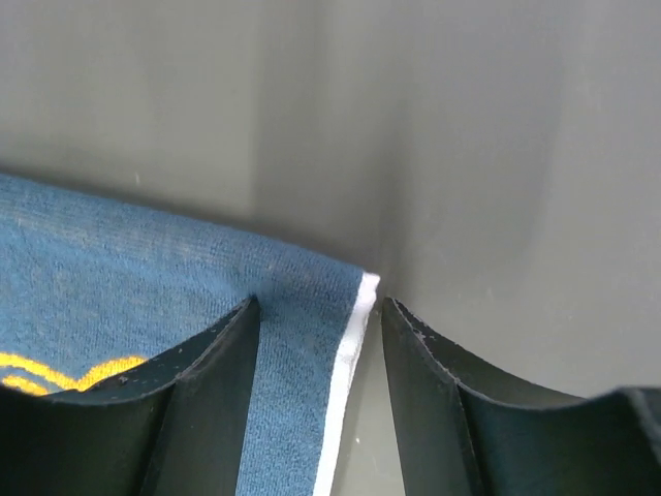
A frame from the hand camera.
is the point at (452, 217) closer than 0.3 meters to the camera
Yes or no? Yes
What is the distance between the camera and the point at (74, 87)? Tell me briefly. 0.139 meters, roughly.
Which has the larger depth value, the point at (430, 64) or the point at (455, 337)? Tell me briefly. The point at (455, 337) is deeper.
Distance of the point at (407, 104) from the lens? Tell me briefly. 0.134 meters, roughly.
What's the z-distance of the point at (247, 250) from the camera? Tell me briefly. About 0.145 meters.
